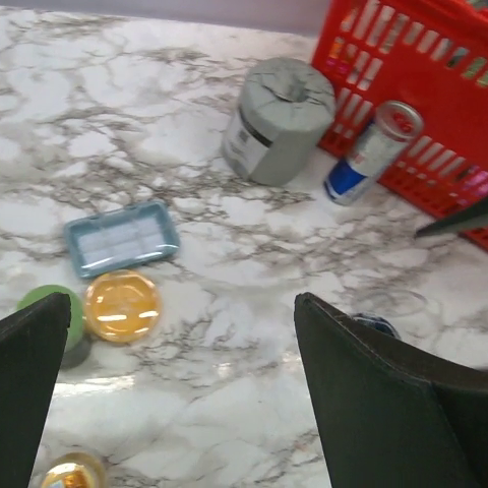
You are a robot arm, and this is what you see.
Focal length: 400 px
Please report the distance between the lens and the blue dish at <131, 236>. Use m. 0.443 meters
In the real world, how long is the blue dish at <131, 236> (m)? 0.115 meters
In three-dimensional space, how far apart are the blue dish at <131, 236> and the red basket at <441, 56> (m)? 0.354 meters
